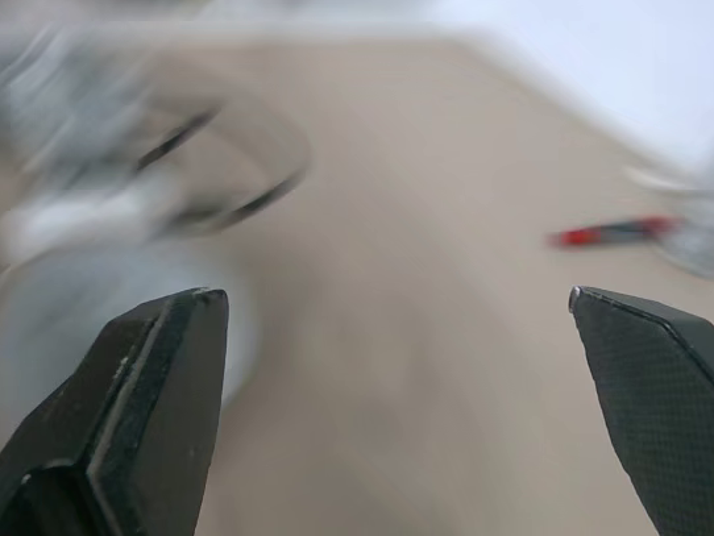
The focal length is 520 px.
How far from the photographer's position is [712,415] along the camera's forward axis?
2.59 inches

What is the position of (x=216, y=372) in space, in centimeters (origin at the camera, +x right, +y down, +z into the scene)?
(-2.6, 1.9, 9.5)

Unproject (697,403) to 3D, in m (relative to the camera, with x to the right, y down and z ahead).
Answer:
(0.045, 0.018, 0.068)

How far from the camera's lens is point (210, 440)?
0.287 feet

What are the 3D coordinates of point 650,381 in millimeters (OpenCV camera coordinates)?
(44, 17, 79)

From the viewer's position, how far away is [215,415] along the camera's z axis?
3.65 inches

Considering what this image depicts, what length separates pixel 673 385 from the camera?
0.240 feet

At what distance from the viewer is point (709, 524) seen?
0.218 ft

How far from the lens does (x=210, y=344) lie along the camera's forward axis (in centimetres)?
8.9

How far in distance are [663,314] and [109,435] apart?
7.8 centimetres

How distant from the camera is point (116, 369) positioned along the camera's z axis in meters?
0.065

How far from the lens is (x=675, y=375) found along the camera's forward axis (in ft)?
0.238

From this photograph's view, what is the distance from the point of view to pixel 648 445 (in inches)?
3.11
